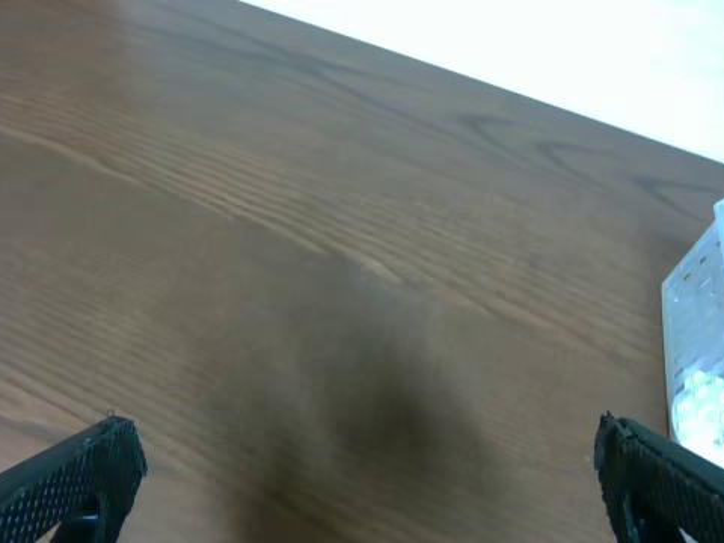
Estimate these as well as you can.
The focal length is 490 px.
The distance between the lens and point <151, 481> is 10 inches.
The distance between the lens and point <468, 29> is 22 inches.
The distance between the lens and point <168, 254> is 14 inches.
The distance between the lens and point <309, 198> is 16 inches.
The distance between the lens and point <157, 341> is 12 inches.
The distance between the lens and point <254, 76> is 20 inches.
